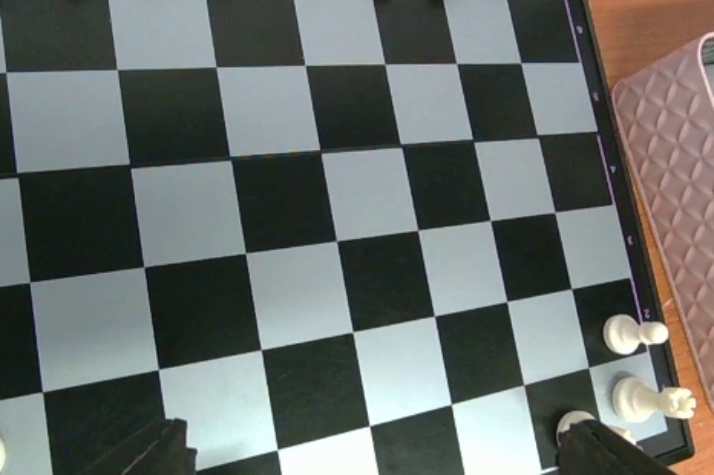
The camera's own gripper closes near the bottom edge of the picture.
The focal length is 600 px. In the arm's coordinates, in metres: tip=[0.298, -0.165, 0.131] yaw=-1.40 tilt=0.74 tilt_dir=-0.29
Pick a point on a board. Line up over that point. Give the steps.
Board: at (301, 212)
Going straight down, the gripper lands at: (256, 417)
Gap right in the image ≈ 0.012 m
Gap up in the image ≈ 0.067 m
Image right, in the arm's axes = (cos(yaw), sin(yaw)) = (cos(-1.40), sin(-1.40)) = (0.170, -0.985)
Image up, in the arm's axes = (-sin(yaw), cos(yaw)) = (0.985, 0.170)
Move = gap right · image right + gap up · image up = 0.012 · (0.170, -0.985) + 0.067 · (0.985, 0.170) = (0.068, 0.000) m
Target = tip + move = (0.298, -0.165) + (0.068, 0.000) = (0.366, -0.165) m
Distance to move = √(0.068² + 0.000²) = 0.068 m
Lined up already (within 0.02 m)? 0.068 ≥ 0.02, so no
